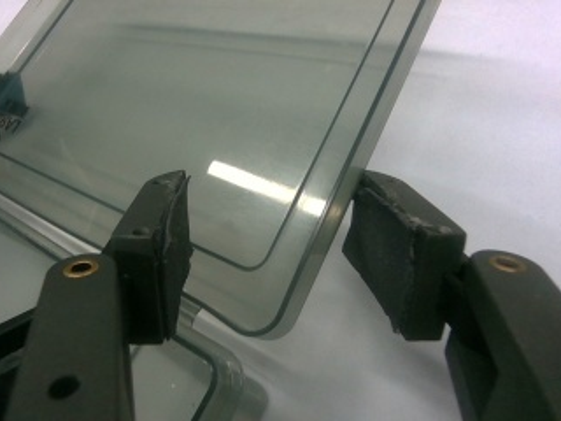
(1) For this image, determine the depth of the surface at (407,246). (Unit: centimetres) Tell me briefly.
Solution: Somewhere near 7.5 centimeters.
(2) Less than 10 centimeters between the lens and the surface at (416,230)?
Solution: Yes
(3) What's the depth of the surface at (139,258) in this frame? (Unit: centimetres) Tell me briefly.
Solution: Roughly 6.8 centimeters from the viewpoint.
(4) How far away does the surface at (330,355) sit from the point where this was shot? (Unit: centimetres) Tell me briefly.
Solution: I'd say 10.7 centimeters.
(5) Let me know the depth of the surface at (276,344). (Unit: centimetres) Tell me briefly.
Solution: I'd say 11.1 centimeters.
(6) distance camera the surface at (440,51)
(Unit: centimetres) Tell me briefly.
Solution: 15.2 centimeters.
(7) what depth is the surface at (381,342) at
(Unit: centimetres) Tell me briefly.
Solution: The surface at (381,342) sits about 10.5 centimeters away.
